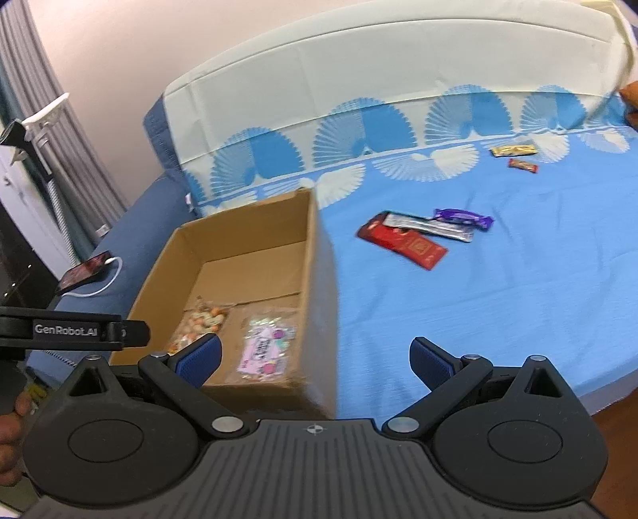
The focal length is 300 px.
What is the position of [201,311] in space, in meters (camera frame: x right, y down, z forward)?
(-0.187, 0.072, 0.459)

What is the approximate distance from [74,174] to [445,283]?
3.923 ft

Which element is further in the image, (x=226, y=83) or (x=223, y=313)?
(x=226, y=83)

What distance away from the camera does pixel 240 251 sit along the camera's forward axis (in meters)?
0.57

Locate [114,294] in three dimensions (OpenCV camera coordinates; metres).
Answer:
(-0.375, 0.051, 0.461)

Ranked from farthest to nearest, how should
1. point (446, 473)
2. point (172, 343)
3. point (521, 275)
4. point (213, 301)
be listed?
point (213, 301)
point (172, 343)
point (521, 275)
point (446, 473)

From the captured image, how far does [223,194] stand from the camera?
794 mm

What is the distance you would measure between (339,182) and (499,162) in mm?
396

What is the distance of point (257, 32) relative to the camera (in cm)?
66.7

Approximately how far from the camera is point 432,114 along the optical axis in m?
0.65

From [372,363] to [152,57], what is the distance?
1.07 meters

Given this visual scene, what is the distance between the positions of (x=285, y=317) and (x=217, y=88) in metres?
0.62

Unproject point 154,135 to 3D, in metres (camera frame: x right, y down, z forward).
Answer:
(-0.467, -0.377, 0.706)

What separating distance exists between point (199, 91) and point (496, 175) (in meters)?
0.76

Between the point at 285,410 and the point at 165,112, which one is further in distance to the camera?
the point at 165,112

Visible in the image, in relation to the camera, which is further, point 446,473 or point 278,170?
point 278,170

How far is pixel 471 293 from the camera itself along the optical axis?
381 millimetres

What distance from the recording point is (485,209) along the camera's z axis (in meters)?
0.48

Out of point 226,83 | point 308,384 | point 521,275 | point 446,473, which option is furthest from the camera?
point 226,83

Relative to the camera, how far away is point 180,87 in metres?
0.65

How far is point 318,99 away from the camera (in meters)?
0.66

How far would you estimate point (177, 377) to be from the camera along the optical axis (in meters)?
0.07

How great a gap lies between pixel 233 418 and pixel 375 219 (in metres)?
0.53
